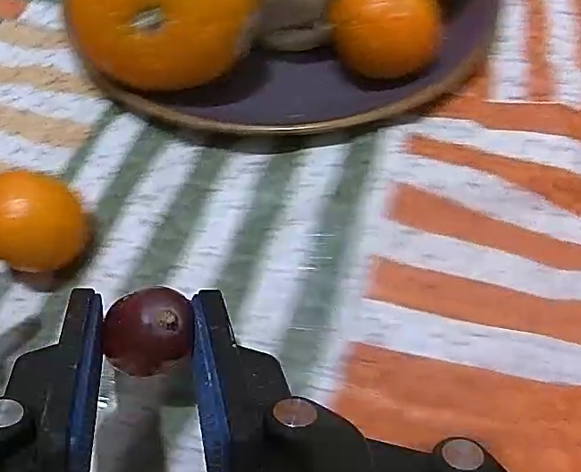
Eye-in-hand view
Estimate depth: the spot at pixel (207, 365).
10 centimetres.
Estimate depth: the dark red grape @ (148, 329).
11 centimetres.
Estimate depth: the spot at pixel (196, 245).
17 centimetres.
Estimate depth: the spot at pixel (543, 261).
16 centimetres.
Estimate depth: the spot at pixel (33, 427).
7 centimetres.
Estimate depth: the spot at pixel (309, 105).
18 centimetres.
